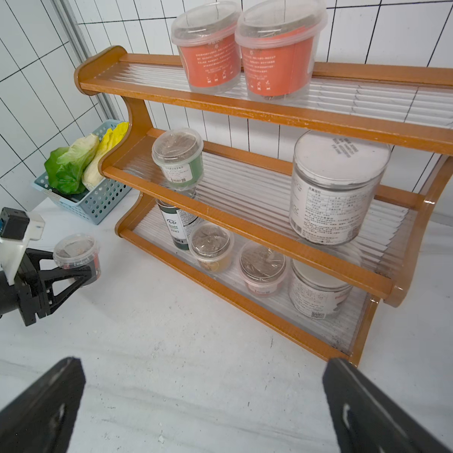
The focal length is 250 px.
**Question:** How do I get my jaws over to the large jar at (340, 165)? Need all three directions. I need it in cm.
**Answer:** 12.7 centimetres right; 2.9 centimetres up; 17.4 centimetres forward

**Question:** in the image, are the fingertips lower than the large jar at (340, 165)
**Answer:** yes

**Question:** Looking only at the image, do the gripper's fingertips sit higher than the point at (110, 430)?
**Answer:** yes

